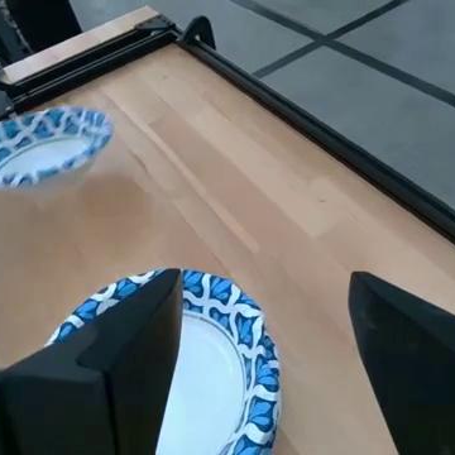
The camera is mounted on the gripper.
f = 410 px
In the gripper frame, what is the left/right and up/down move toward the bowl located at 221,412, in inches? A rough figure will do. Use signs: + is right and down. Answer: [-1, +7]
Along the gripper's pointing direction, would the bowl located at 221,412 lie beyond a 13in advance? Write 1 for yes and 0 for no. Answer: 0
